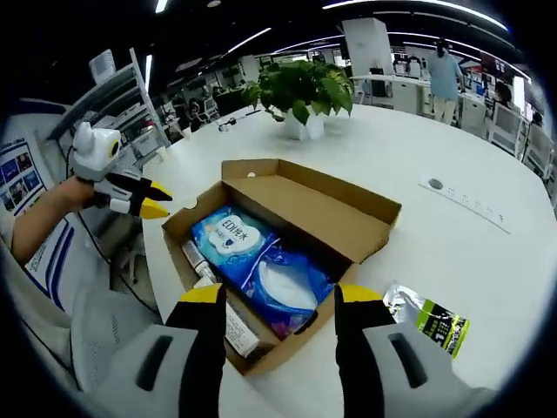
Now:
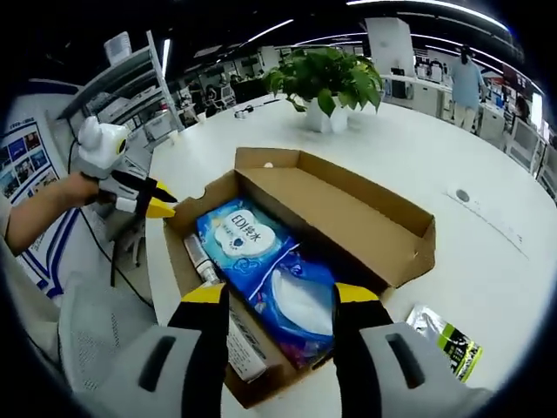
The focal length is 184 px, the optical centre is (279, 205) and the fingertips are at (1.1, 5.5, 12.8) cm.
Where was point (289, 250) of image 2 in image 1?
[272, 243]
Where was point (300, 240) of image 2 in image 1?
[281, 235]
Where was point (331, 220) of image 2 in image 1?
[308, 218]
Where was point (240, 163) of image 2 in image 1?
[226, 174]
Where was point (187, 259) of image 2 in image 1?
[186, 262]
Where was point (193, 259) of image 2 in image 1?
[191, 262]
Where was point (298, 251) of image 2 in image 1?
[280, 244]
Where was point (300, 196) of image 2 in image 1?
[279, 199]
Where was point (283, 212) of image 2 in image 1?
[266, 215]
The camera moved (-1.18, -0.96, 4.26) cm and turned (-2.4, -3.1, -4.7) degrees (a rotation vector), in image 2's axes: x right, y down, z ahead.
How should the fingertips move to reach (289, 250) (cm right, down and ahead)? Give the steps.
Match in image 1: (272, 243)
Lens distortion: small
Without the rotation = (272, 243) rotated by (2.4, 3.1, 4.7) degrees = (279, 235)
Shift in y = 235 - 250 = -15 px
Pixels from centre = 235 - 205 = 30 px
Depth = (focal length × move down - pixels from centre × move ahead) / shift = (184 × (-0.96) - 30 × 4.26) / (-15) = (-176.64 - 127.8) / (-15) = -304.44 / (-15) = 20.3 cm
Right of the camera = (x - centre x) × depth / focal length = (289 - 279) × 20.3 / 184 = 1.1 cm
Down from the camera = (y - centre y) × depth / focal length = (250 - 205) × 20.3 / 184 = 5.0 cm
Offset = (right, down, depth) - fingertips = (1.1, 5.0, 20.3) - (1.1, 5.5, 12.8) = (0.0, -0.5, 7.5) cm
Would the fingertips close on that exact spot? no
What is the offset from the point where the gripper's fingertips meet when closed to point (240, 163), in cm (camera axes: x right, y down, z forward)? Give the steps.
Match in image 1: (226, 174)
Lens distortion: small
Without the rotation = (226, 174) rotated by (2.4, 3.1, 4.7) degrees = (239, 163)
Shift in x = 239 - 240 = -1 px, too small to triangulate
Estimated depth ≈ 31.2 cm
Right of the camera ≈ -6.8 cm
Down from the camera ≈ -7.4 cm
Offset = (right, down, depth) - fingertips = (-6.8, -7.4, 31.2) - (1.1, 5.5, 12.8) = (-7.9, -12.9, 18.4) cm
Would the fingertips close on that exact spot? no
